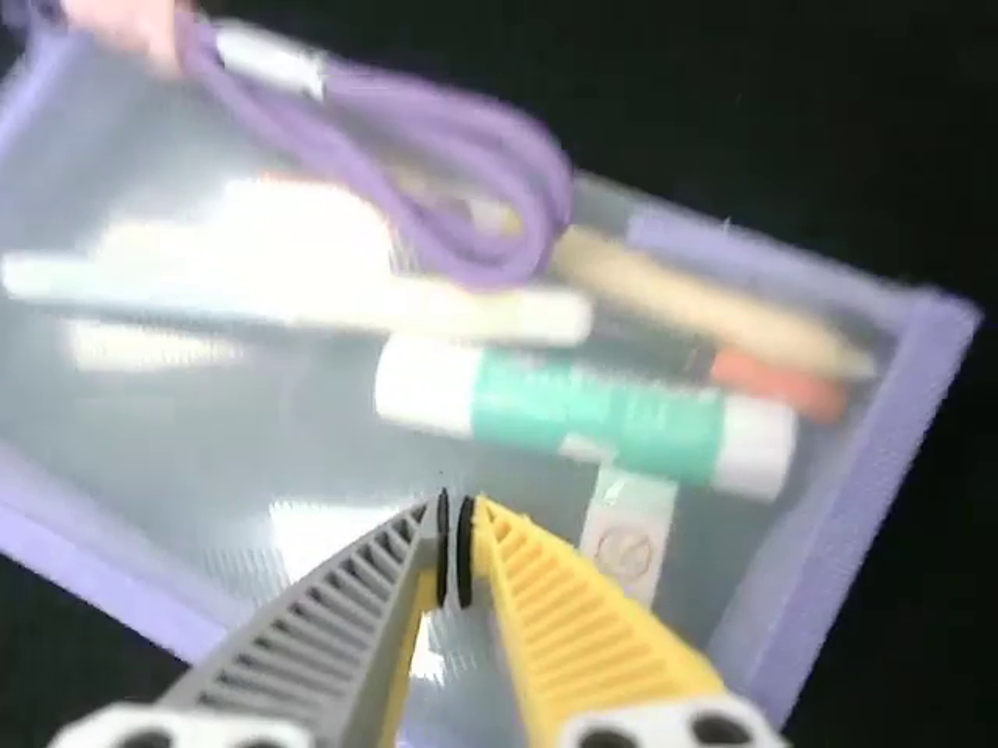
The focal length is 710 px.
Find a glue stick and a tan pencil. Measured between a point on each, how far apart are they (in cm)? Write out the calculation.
Glue stick: at (585, 409), depth ≈ 16.5 cm
Tan pencil: at (702, 304), depth ≈ 16.6 cm
Gap in the image plane ≈ 3.7 cm
Depth gap = 16.6 − 16.5 = 0.1 cm
Straight-line distance = √(gap in the image plane² + depth gap²) = √(3.7² + 0.1²) = 3.7 cm
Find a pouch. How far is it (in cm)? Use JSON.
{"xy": [874, 468], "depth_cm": 14.8}
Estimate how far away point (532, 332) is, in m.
0.17
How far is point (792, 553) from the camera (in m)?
0.15
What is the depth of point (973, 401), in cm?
15.4
